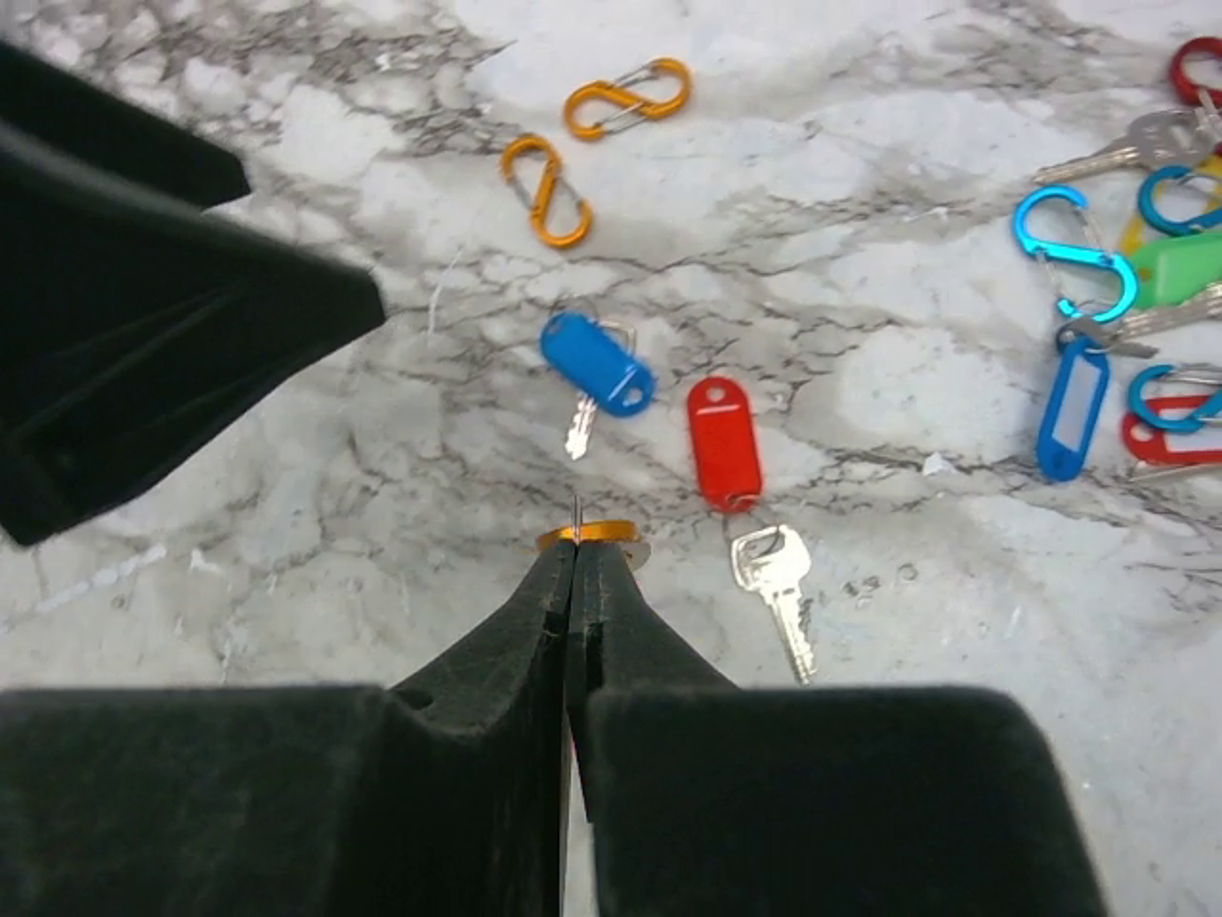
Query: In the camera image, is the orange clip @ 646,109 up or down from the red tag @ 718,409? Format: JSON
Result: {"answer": "up"}
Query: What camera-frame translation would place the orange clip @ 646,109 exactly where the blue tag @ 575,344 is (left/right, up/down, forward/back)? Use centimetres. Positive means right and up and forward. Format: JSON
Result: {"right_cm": -2.6, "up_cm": -9.3, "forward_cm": -1.5}
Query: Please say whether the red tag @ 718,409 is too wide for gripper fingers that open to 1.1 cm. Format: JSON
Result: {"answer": true}
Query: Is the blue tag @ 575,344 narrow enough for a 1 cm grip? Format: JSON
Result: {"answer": false}
